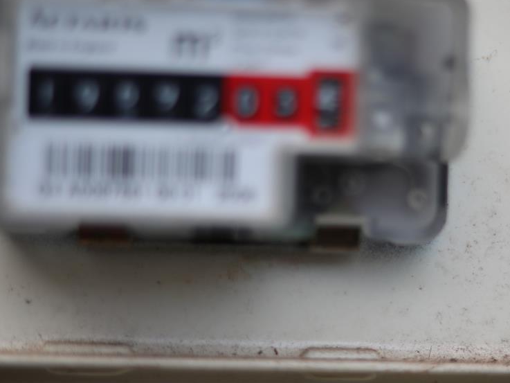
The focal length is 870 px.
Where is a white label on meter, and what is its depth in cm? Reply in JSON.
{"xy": [175, 108], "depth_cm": 19.7}
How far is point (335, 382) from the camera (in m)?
0.247
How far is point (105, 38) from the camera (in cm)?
19.9
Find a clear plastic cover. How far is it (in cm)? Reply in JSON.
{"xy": [223, 106], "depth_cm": 19.9}
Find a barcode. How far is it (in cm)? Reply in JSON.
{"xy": [139, 163], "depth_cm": 19.6}
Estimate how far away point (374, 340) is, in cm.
24.6
